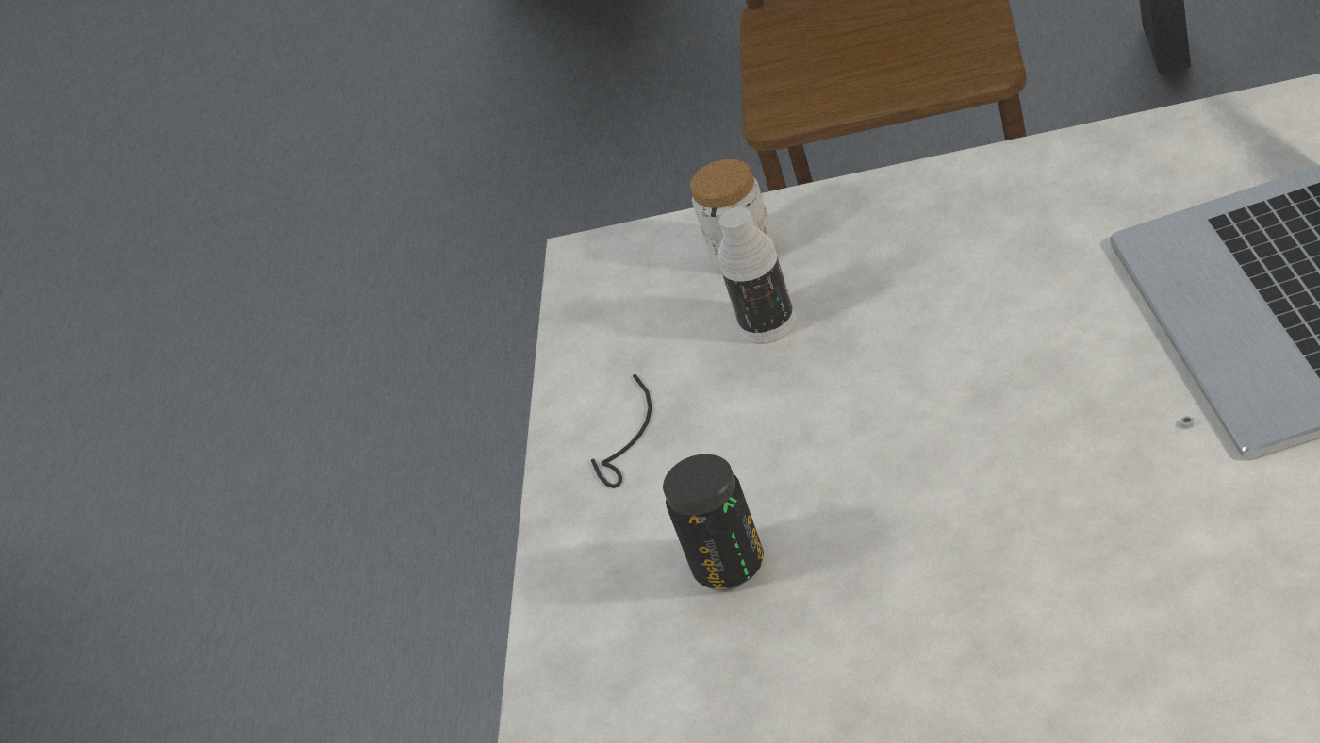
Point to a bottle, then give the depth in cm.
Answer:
[753,279], 175.5 cm

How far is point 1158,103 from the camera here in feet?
11.372

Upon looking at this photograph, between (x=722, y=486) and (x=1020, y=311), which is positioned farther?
(x=1020, y=311)

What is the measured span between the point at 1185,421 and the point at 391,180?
2643 millimetres

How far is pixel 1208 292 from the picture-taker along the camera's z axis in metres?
1.676

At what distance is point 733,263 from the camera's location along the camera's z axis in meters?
1.750

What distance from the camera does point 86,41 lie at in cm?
488.8

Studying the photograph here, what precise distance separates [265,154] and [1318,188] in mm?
2905

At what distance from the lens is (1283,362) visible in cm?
158.9

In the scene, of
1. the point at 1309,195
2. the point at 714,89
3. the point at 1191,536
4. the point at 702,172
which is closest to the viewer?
the point at 1191,536

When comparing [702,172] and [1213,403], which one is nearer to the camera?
[1213,403]

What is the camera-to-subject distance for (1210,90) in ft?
11.330

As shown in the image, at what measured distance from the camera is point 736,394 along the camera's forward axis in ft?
5.791

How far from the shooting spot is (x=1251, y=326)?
1630 millimetres

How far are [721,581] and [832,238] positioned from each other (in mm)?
466

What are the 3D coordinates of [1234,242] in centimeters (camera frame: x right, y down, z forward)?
(52.1, -11.7, 171.3)

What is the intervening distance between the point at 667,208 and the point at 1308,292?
2088 millimetres

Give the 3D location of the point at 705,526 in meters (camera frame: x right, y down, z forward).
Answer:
(0.037, 0.126, 1.531)
